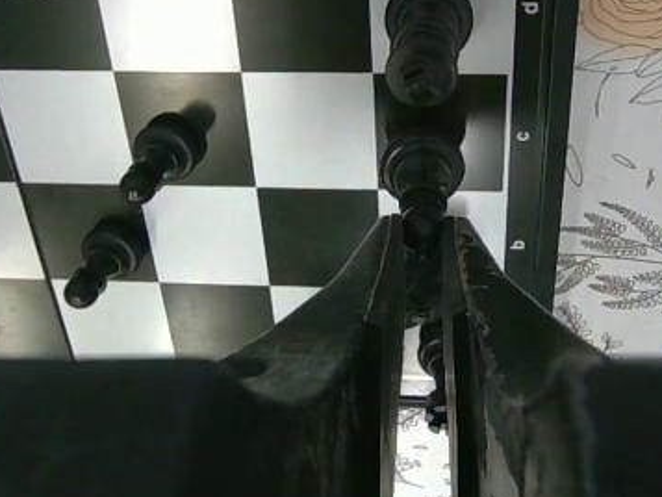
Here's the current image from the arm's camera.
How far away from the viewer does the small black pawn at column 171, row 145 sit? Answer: Roughly 176 millimetres
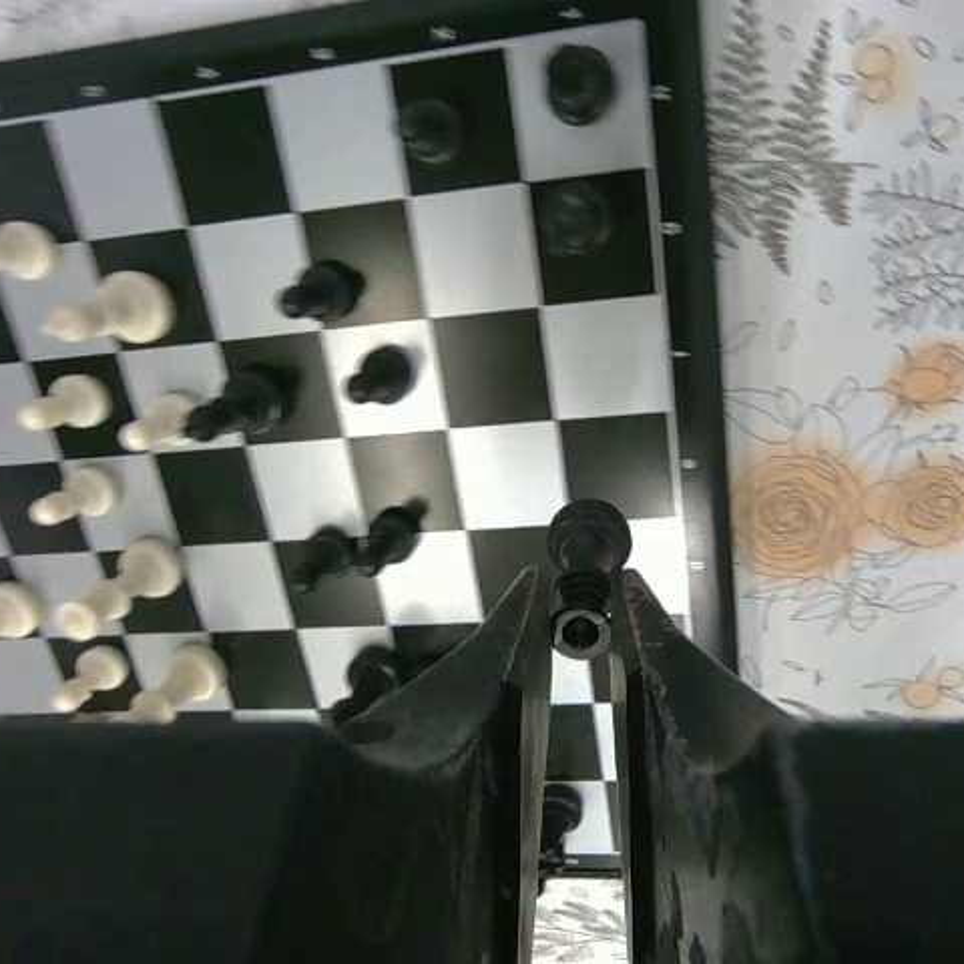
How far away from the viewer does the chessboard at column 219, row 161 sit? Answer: Roughly 207 millimetres
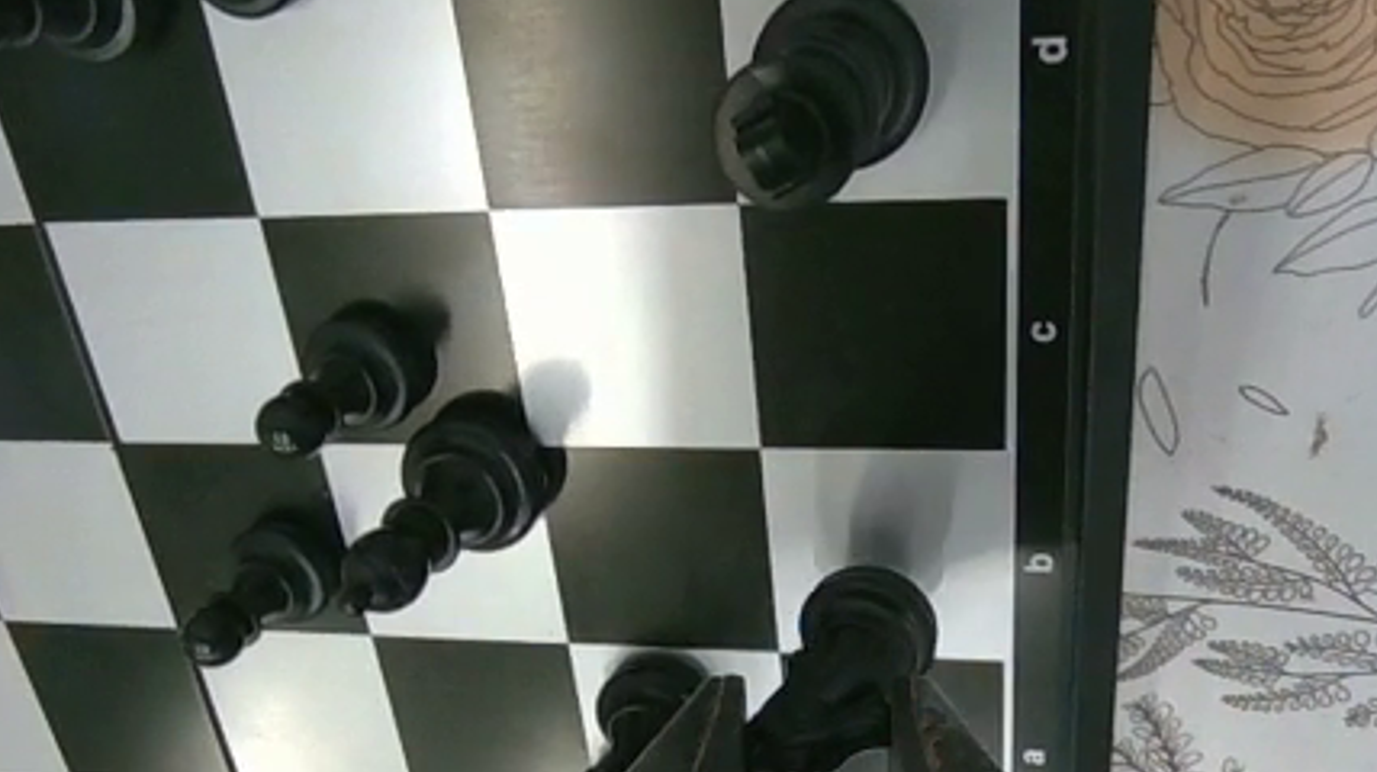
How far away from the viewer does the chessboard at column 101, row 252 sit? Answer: Roughly 166 millimetres
